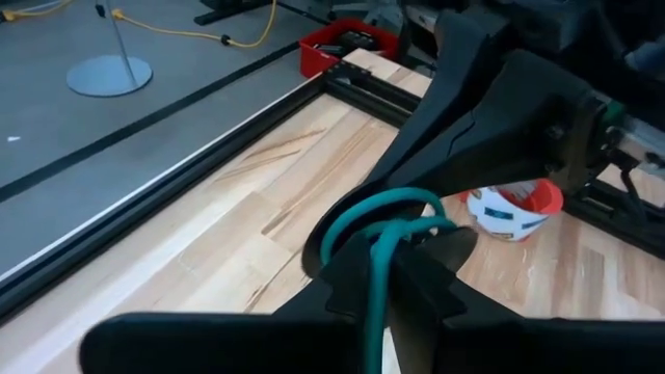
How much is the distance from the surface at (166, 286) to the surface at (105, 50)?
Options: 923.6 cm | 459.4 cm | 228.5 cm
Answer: 228.5 cm
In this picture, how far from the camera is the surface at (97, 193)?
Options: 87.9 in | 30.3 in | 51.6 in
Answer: 51.6 in
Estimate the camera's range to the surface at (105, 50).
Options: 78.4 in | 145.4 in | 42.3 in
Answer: 78.4 in
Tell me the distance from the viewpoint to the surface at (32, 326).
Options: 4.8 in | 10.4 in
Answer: 10.4 in
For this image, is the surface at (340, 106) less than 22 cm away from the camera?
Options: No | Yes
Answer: No
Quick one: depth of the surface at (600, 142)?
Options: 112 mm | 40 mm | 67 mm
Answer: 112 mm
